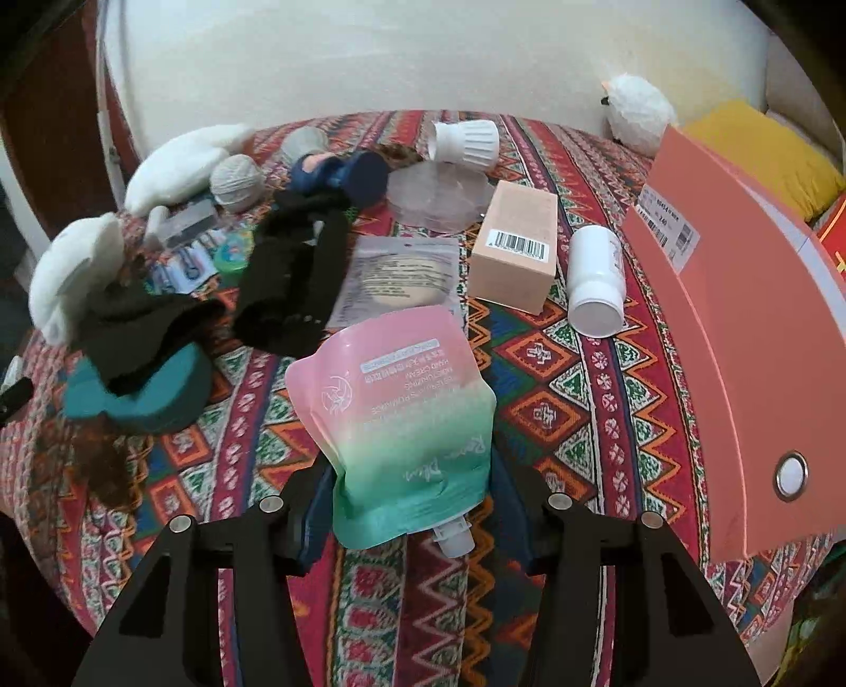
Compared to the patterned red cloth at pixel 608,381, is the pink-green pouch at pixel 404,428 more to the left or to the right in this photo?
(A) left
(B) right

A

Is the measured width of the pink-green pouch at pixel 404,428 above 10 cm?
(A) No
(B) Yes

A

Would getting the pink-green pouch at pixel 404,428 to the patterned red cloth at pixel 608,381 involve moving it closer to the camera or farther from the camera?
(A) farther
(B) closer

A

